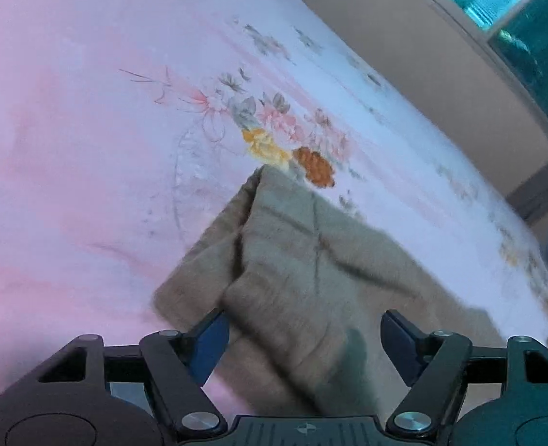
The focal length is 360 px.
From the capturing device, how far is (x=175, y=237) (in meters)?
0.209

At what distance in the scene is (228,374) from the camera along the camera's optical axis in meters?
0.153

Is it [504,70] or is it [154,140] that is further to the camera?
[504,70]

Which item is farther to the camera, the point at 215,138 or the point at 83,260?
the point at 215,138

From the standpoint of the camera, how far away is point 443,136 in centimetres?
111.5

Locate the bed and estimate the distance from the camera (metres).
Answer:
(40,127), 0.188 metres

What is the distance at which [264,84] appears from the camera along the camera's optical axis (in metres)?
0.444

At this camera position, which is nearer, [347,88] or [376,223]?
[376,223]

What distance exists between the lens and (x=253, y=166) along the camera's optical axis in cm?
31.0

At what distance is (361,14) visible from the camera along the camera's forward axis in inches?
57.36

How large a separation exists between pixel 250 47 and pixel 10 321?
0.498 m

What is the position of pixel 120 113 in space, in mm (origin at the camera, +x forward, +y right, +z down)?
(243, -115, -81)

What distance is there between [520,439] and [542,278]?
1112mm

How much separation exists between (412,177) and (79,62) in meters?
0.510

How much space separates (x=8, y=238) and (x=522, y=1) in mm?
2052

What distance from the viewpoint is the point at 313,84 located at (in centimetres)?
57.4

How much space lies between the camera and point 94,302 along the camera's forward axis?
15.2 cm

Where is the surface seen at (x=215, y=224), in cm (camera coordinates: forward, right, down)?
(22.6, -3.7, 0.1)
